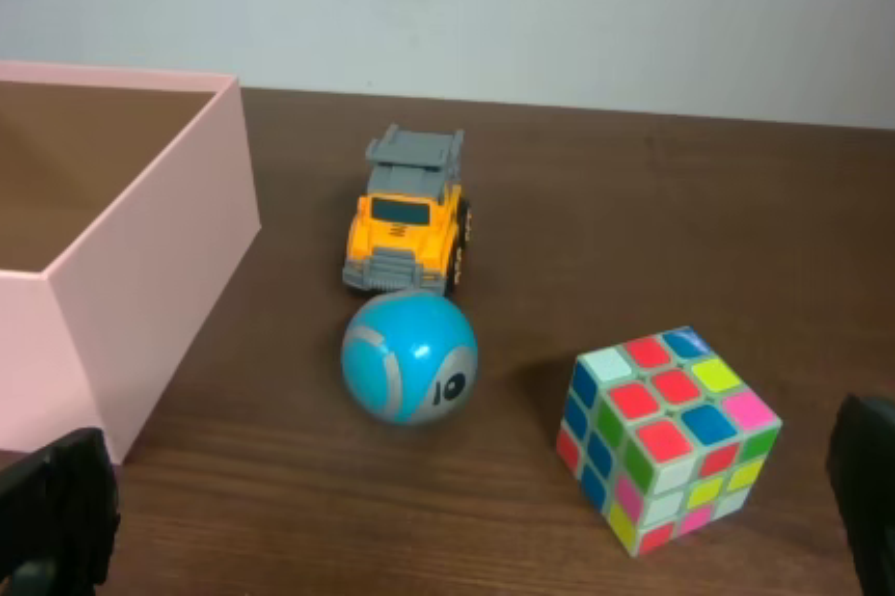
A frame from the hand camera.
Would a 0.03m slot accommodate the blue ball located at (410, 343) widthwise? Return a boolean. False
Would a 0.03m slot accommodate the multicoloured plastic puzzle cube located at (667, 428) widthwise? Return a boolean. False
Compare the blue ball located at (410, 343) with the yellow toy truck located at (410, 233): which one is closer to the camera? The blue ball.
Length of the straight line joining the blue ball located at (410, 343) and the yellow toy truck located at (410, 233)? 0.094m.
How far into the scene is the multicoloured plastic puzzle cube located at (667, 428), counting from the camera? 0.239m.
